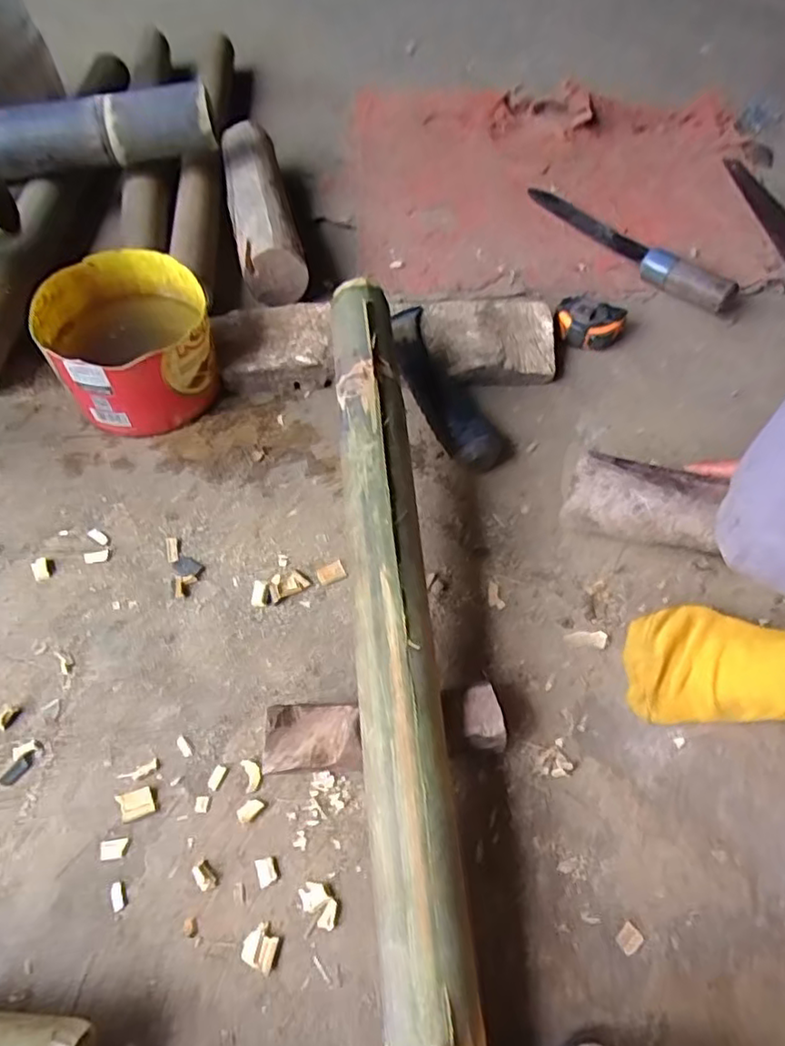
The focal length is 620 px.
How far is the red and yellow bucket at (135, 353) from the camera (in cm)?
61.2
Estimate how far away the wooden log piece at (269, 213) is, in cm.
76.8
